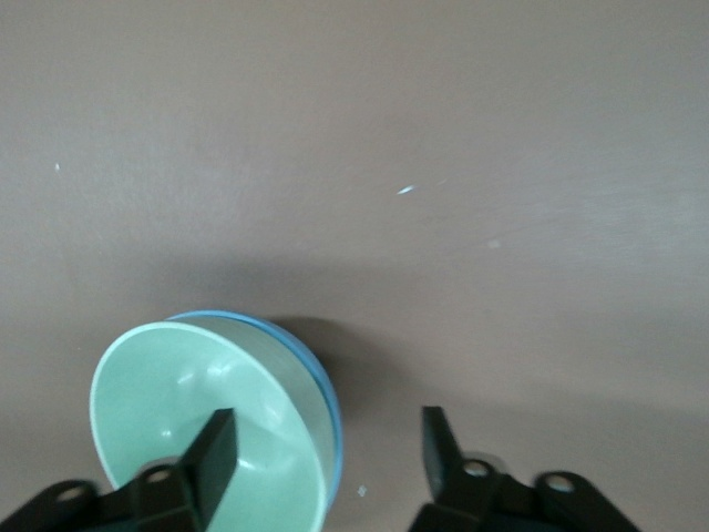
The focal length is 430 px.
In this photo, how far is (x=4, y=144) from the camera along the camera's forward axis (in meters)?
0.292

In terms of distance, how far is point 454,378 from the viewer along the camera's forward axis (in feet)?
0.806

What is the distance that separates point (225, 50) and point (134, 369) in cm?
19.4

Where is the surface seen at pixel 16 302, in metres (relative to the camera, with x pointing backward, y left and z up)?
(-0.296, 0.238, -0.024)

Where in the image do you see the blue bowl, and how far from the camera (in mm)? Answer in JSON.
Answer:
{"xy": [325, 391], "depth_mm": 212}

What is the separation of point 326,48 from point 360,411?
0.216 meters

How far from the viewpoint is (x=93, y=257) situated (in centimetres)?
28.4

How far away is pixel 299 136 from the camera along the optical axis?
0.256 metres

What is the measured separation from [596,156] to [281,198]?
0.177 m

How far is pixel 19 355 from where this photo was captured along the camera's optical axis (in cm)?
29.7

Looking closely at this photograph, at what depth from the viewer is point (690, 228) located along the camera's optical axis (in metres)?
0.221

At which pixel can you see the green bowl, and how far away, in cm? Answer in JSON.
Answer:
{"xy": [188, 411], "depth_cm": 24.2}

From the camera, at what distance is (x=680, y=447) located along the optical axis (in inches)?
8.91

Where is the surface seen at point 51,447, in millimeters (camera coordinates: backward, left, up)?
(-295, 212, -125)

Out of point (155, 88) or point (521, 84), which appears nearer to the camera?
point (521, 84)

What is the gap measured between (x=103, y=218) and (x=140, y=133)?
0.061 m

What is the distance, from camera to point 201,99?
266mm

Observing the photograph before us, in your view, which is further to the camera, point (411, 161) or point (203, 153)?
point (203, 153)

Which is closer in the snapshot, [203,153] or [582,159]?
[582,159]
